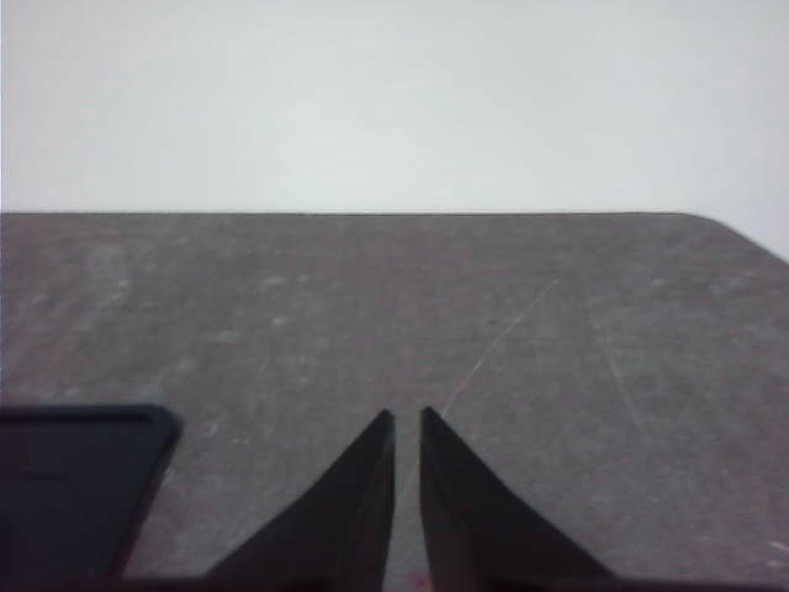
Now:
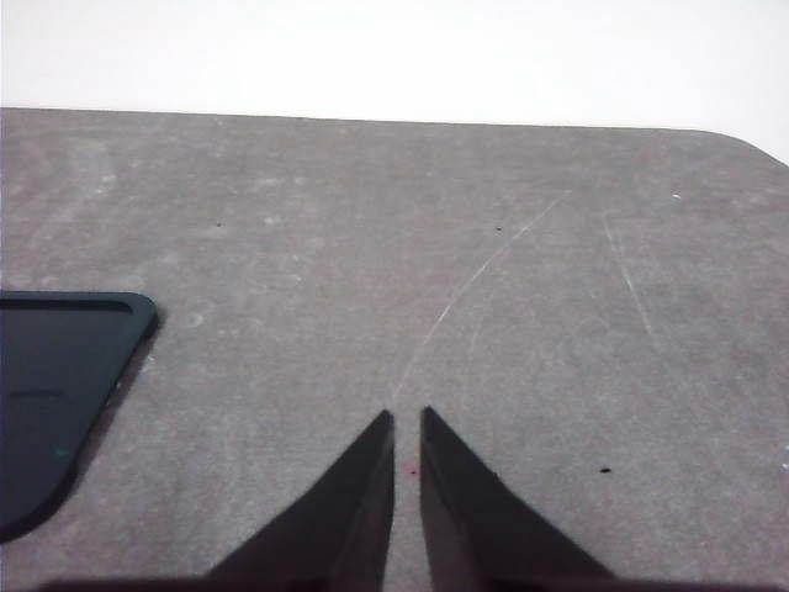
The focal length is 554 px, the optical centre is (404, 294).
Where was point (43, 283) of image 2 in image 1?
[67, 395]
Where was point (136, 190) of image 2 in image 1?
[151, 295]
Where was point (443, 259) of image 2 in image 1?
[441, 356]
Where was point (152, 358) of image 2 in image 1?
[171, 470]
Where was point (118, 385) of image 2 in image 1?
[142, 500]
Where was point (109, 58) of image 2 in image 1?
[124, 166]
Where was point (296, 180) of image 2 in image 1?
[300, 278]
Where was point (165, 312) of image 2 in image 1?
[182, 422]
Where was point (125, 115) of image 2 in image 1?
[138, 216]
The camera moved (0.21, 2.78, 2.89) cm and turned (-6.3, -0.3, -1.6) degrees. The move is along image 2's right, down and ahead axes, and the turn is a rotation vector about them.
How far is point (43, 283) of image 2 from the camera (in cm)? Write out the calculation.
Match in image 1: (67, 395)
Lens distortion: small
With the camera's turn undone = (67, 395) rotated by (6.3, 0.3, 1.6) degrees = (73, 324)
Disparity in y = 324 − 283 = 41 px
Pixels from centre = 324 − 294 = 30 px
Depth = (focal length × move down − pixels from centre × move ahead) ÷ disparity = (554 × 2.78 − 30 × 2.89) ÷ 41 = (1540.12 − 86.7) ÷ 41 = 1453.42 ÷ 41 = 35.4 cm
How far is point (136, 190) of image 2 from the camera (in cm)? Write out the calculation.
Match in image 1: (151, 295)
Lens distortion: small
With the camera's turn undone = (151, 295) rotated by (6.3, 0.3, 1.6) degrees = (154, 227)
Disparity in y = 227 − 190 = 37 px
Pixels from centre = 227 − 294 = -67 px
Depth = (focal length × move down − pixels from centre × move ahead) ÷ disparity = (554 × 2.78 − (-67) × 2.89) ÷ 37 = (1540.12 − (-193.63)) ÷ 37 = 1733.75 ÷ 37 = 46.9 cm
